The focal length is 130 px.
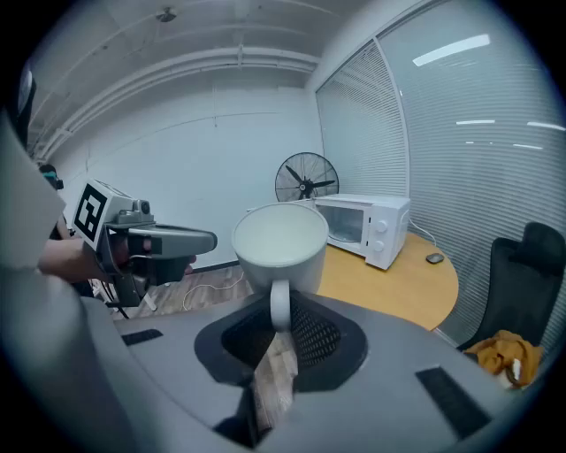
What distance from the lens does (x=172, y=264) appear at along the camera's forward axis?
0.15 meters

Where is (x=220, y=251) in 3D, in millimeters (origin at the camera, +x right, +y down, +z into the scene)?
(-908, 362, 1791)

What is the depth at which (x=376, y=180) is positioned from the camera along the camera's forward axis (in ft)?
3.25

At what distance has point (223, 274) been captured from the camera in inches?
69.48

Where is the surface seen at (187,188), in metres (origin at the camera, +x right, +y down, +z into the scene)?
(-1.242, -0.491, 1.459)

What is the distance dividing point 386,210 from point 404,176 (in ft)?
2.29

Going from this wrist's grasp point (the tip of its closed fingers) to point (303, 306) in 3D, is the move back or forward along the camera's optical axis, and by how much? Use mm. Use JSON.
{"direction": "back", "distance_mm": 26}

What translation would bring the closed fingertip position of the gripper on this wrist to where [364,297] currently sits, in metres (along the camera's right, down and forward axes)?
(0.260, 0.171, 0.248)

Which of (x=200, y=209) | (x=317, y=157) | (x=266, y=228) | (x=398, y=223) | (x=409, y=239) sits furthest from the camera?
(x=200, y=209)

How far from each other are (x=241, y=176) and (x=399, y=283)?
177.7cm

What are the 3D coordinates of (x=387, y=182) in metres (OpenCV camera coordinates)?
(0.828, -0.350, 0.888)

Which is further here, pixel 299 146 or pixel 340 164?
pixel 299 146

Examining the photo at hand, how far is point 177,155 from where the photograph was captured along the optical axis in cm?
132.8

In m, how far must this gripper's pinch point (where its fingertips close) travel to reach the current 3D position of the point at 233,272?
1.94

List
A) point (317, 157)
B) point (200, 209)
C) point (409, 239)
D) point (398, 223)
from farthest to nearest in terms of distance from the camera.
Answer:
point (200, 209)
point (317, 157)
point (409, 239)
point (398, 223)

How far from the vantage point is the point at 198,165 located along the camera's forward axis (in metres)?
1.44

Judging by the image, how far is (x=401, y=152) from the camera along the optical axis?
0.71 meters

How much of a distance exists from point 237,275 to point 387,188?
1.96m

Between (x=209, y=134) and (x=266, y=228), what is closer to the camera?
(x=266, y=228)

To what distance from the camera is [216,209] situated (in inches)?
63.91

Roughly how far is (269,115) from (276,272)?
211.1cm

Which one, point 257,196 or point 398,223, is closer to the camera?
point 398,223

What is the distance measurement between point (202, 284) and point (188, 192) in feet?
4.01

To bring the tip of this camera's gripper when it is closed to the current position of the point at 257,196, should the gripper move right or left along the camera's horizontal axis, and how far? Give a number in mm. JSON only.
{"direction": "left", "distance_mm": 341}

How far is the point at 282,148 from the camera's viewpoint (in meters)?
1.64

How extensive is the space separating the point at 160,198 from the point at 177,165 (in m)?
0.49

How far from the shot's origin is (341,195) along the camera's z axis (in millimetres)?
712
